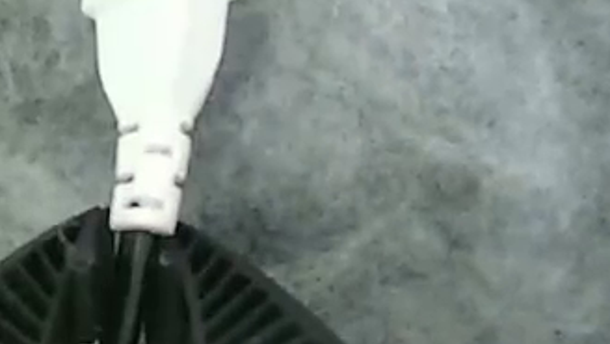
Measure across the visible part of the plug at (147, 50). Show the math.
Real size ≈ 1.9 cm
Edges: (98, 36), (217, 71)
Size in pixels = √((217 - 98)² + (71 - 36)²) = 124 px
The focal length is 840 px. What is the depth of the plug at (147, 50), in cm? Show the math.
Depth = focal length × real size / size in pixels = 840 × 1.9 / 124 = 12.9 cm
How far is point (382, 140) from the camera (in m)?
0.14
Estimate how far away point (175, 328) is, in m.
0.12
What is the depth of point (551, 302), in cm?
13.5
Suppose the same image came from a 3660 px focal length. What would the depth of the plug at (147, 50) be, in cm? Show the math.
Depth = focal length × real size / size in pixels = 3660 × 1.9 / 124 = 56.1 cm
